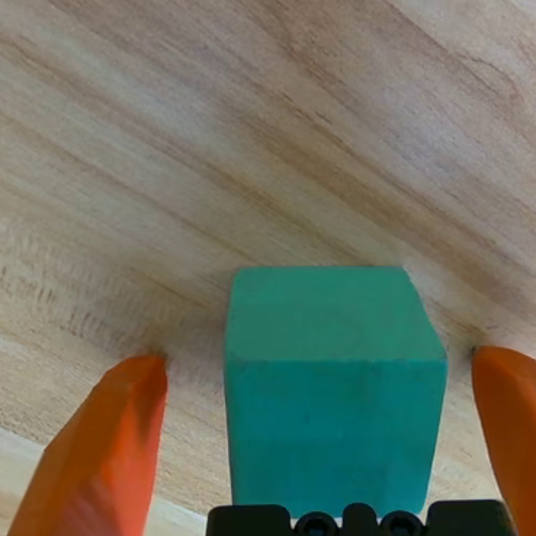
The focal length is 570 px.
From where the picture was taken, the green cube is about 3.9 in away.
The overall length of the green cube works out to 2.2 in.
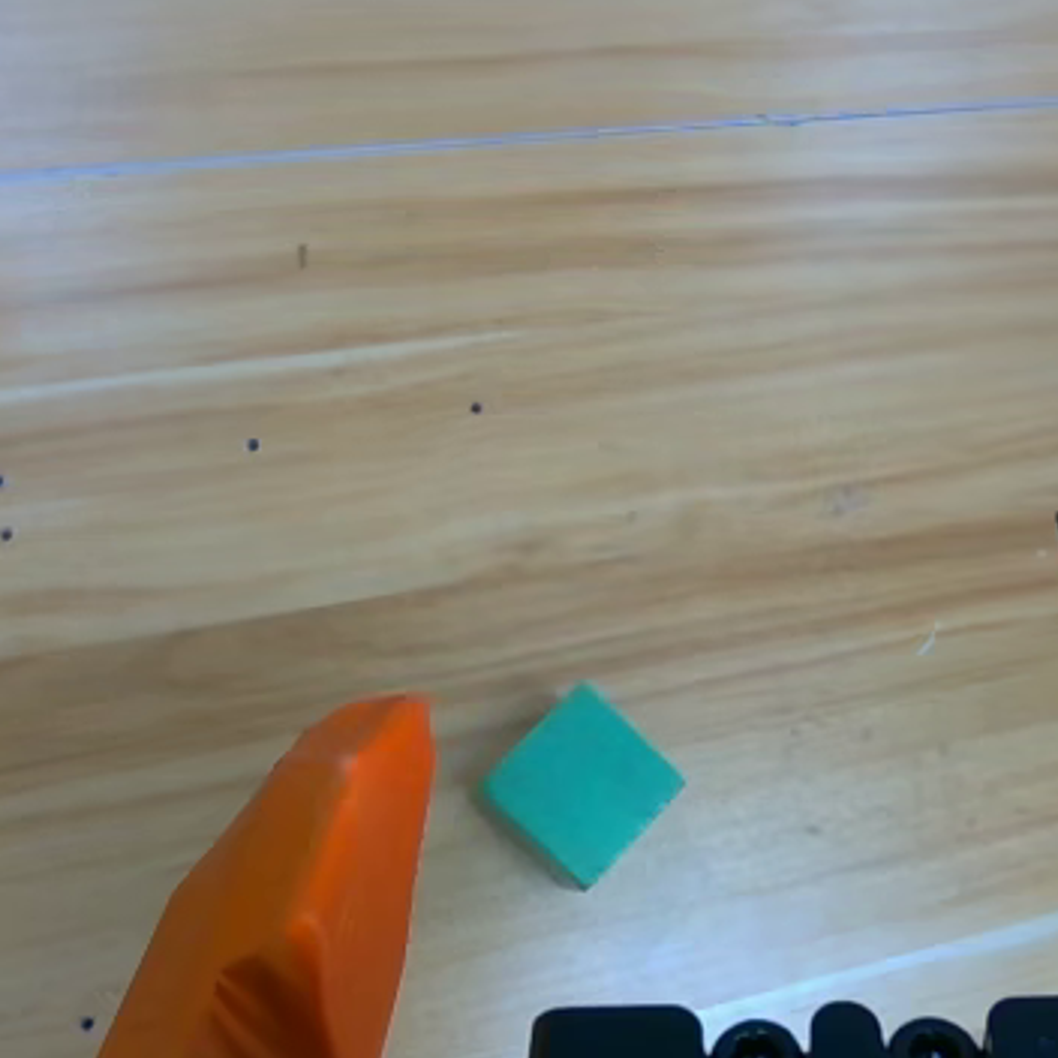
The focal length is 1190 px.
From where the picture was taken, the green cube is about 12.4 in away.
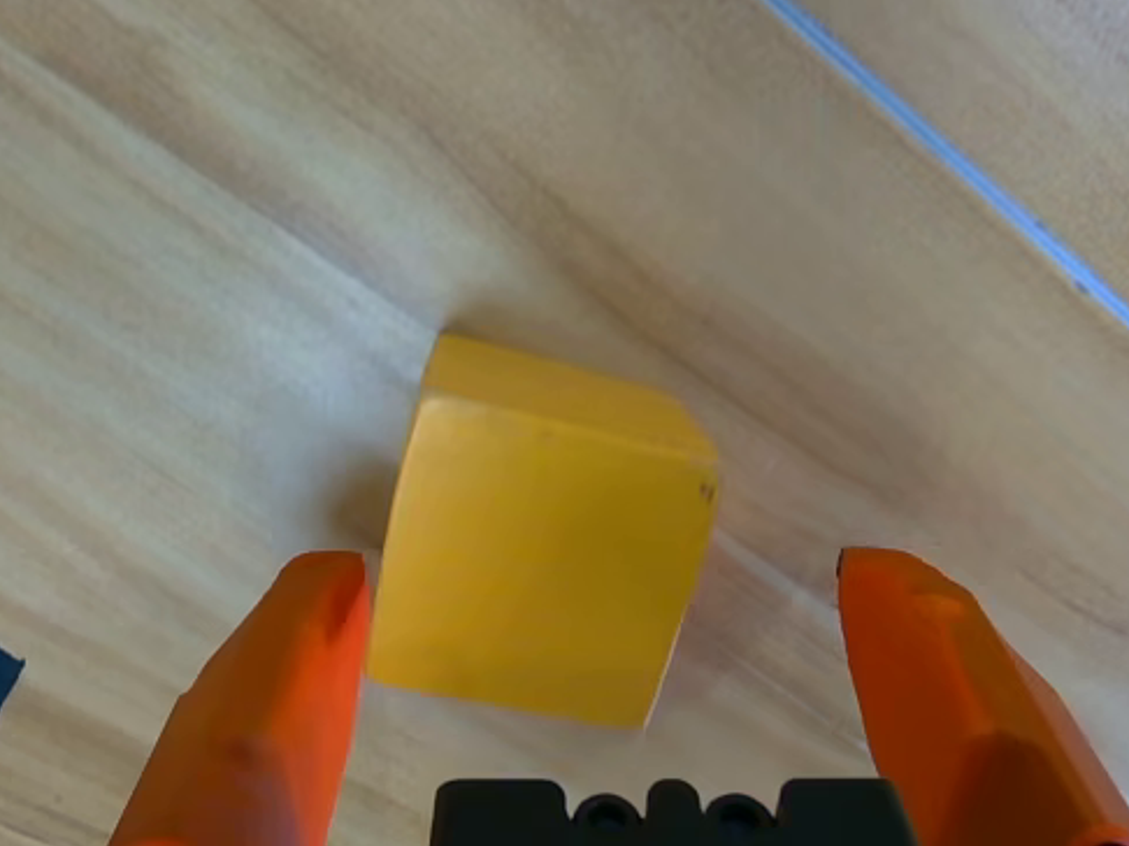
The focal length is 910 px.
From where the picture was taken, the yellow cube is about 4.5 in away.
